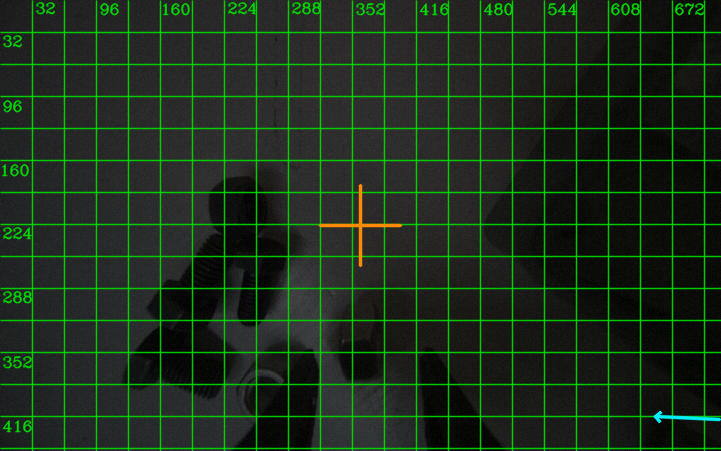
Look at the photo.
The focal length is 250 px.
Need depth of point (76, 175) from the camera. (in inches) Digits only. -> 4.8
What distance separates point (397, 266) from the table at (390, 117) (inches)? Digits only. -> 2.3
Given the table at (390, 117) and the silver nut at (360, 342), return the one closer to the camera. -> silver nut
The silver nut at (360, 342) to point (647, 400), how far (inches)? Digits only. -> 4.6
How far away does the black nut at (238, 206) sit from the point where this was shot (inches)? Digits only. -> 3.7
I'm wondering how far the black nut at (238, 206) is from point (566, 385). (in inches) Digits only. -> 5.7
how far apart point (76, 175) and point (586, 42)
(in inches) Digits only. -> 9.0
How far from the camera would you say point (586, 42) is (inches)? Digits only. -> 3.8
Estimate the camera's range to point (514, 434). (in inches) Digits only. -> 4.1
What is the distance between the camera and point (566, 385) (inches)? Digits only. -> 4.0
